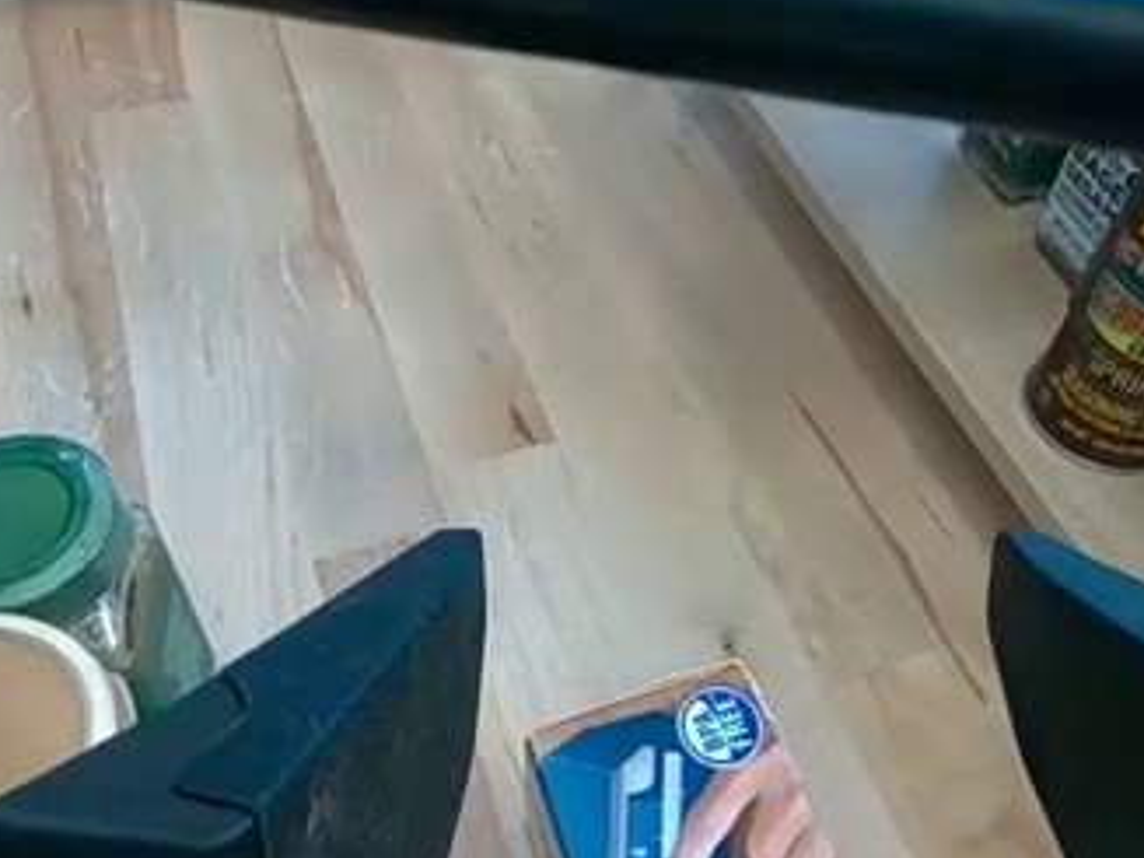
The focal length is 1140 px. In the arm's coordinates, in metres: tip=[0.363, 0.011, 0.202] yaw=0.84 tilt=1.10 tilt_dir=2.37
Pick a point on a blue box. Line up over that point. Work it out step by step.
Blue box: at (687, 842)
Spot straight below the gripper: below the picture
Error right in the picture ≈ 0.012 m
Error up in the picture ≈ 0.033 m
Picture right, in the arm's axes = (cos(yaw), sin(yaw)) = (cos(0.84), sin(0.84)) = (0.667, 0.745)
Picture up, in the arm's axes = (-sin(yaw), cos(yaw)) = (-0.745, 0.667)
Move = error right · picture right + error up · picture up = 0.012 · (0.667, 0.745) + 0.033 · (-0.745, 0.667) = (-0.017, 0.031) m
New position = tip + move = (0.363, 0.011) + (-0.017, 0.031) = (0.346, 0.042) m
Length of the move = √((-0.017)² + 0.031²) = 0.035 m
Lined up before moving (within 0.02 m)? 0.035 ≥ 0.02, so no
